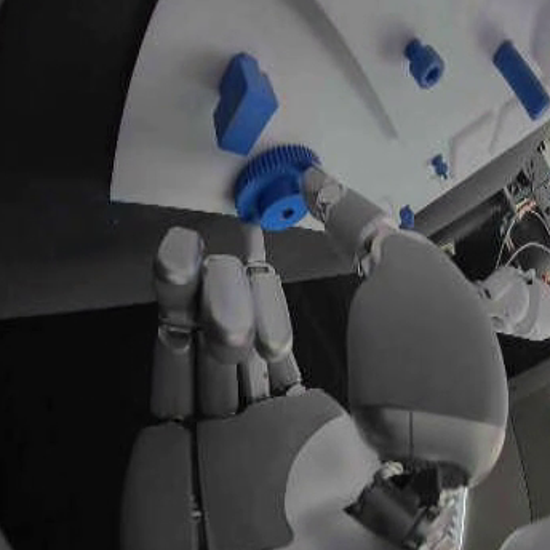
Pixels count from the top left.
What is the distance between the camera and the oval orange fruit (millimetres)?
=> I can't answer that: there isn't an oval orange fruit in the photo.
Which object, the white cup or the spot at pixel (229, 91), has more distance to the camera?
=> I can't spot any white cup.
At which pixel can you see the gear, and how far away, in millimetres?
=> (274, 187), 119 millimeters
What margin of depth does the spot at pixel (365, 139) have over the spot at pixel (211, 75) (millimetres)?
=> 57 millimeters
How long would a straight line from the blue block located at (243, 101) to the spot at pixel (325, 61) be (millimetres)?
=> 48 millimeters
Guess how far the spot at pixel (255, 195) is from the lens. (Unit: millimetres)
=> 125 millimeters
